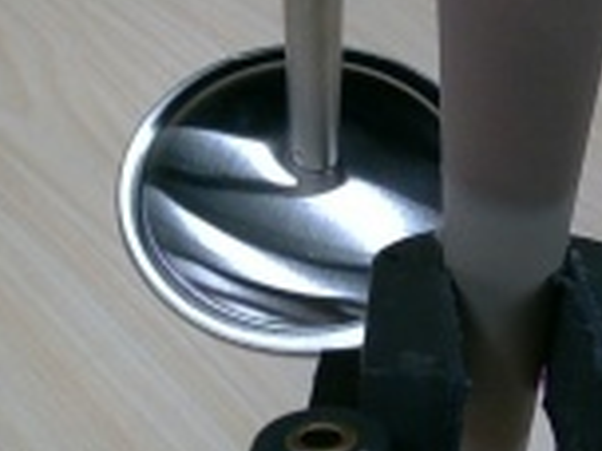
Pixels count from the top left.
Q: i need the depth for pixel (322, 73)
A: 29.7 cm
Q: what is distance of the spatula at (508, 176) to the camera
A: 8.1 cm
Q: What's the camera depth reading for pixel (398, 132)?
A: 35.1 cm
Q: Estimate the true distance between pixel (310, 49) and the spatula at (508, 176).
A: 21.1 cm
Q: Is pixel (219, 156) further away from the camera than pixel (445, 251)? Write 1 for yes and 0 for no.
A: 1
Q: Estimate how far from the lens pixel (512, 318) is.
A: 9.3 cm
